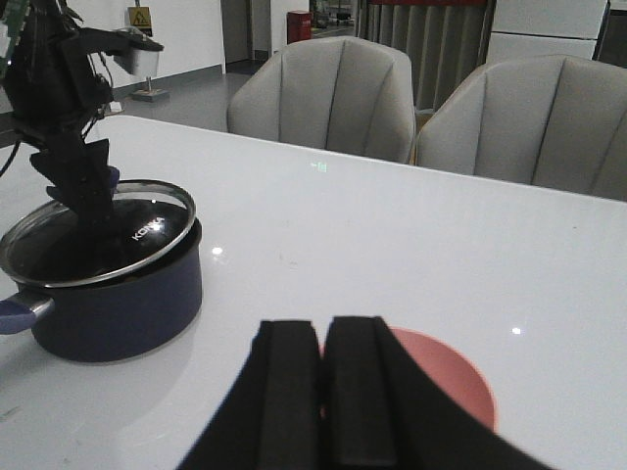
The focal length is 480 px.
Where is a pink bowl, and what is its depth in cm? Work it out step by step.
Position in the image: (451, 376)
Endpoints: (410, 330), (497, 416)
Size in pixels = √((497 − 410)² + (416 − 330)²) = 122 px
True size ≈ 8.8 cm
Depth = focal length × true size ÷ size in pixels = 480 × 8.8 ÷ 122 = 34.6 cm
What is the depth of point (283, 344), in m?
0.103
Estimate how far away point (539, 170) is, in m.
1.065
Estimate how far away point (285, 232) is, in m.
0.658
